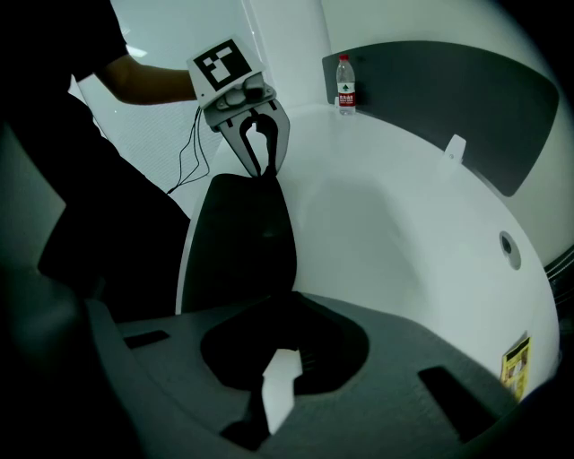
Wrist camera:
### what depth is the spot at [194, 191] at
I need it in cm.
The spot at [194, 191] sits about 101.9 cm away.

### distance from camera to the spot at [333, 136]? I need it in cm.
I'd say 29.7 cm.

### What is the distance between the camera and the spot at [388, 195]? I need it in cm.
Close to 15.6 cm.

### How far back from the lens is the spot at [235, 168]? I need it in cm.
Roughly 30.6 cm from the viewpoint.

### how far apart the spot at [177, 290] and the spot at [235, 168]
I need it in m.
The distance is about 0.285 m.

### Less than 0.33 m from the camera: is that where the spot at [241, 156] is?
Yes.

